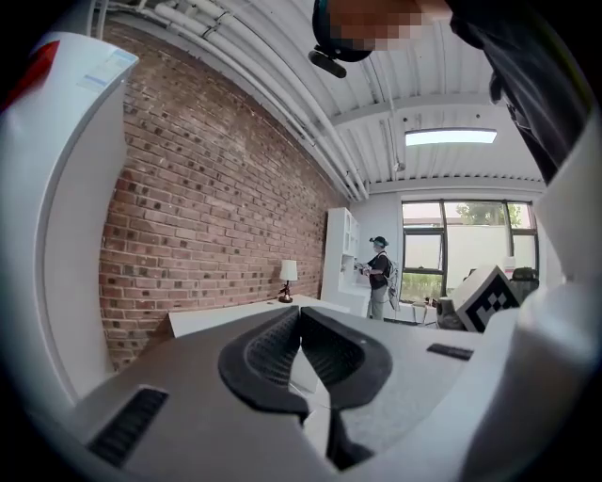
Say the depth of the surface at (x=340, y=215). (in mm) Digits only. 1947
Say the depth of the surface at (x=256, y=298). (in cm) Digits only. 111.0
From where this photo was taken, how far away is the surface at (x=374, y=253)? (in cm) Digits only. 274.3
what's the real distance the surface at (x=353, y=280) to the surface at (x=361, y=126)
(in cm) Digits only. 242.0
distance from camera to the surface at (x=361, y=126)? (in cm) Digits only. 149.6
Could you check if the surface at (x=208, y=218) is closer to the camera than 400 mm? No
